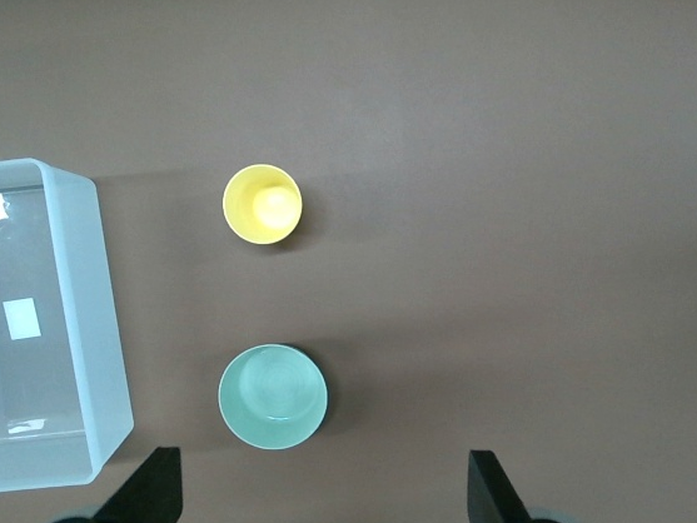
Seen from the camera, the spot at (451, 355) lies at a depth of 56.9 cm.
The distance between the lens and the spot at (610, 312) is 55.8 cm.
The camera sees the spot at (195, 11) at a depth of 53.6 cm.
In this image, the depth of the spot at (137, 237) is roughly 56.4 cm.
